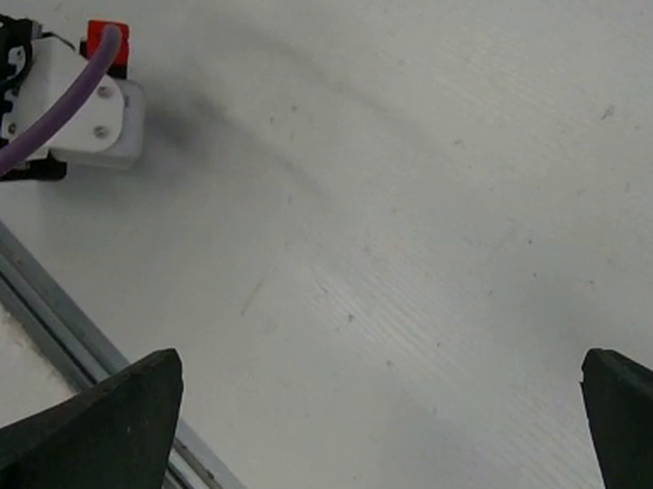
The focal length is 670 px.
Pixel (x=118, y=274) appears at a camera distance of 0.43 meters.
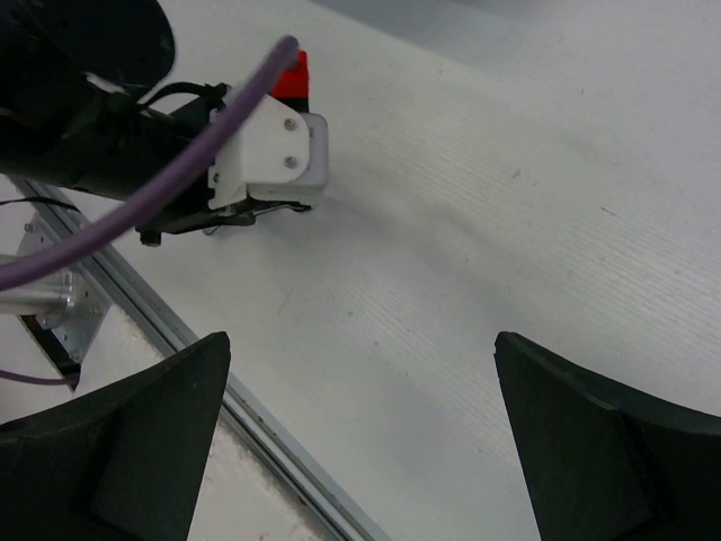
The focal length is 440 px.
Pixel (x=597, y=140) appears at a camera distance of 0.28 meters.
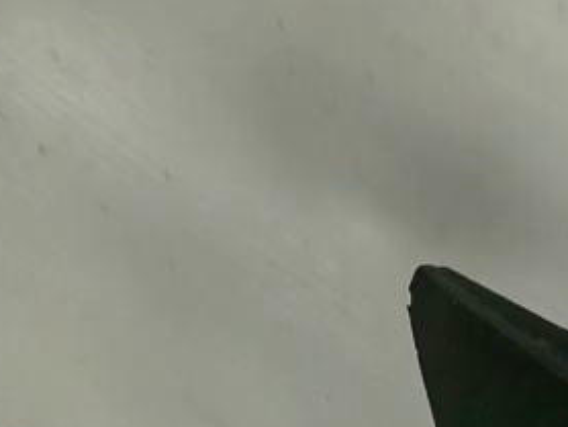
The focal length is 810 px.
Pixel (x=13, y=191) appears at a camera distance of 0.29 meters.
